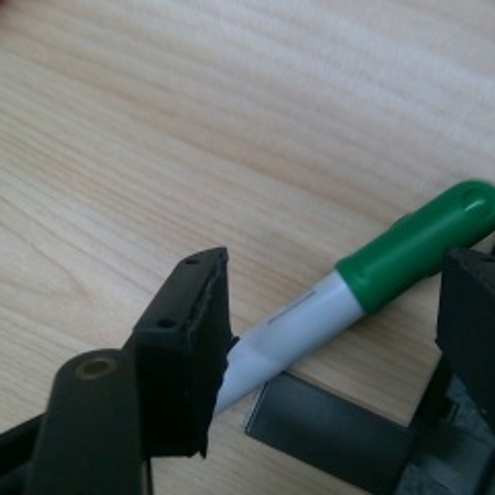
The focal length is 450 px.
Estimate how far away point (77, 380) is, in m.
0.063
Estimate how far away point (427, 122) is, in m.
0.131
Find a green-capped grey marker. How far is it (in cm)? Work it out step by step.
Location: (380, 271)
Edges: (336, 269), (366, 314)
Size in the image = sqrt((366 - 336)^2 + (314 - 269)^2) = 54 px
Real size ≈ 1.4 cm
Depth = focal length * real size / size in the image = 450 * 1.4 / 54 = 11.7 cm
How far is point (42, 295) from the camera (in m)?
0.133
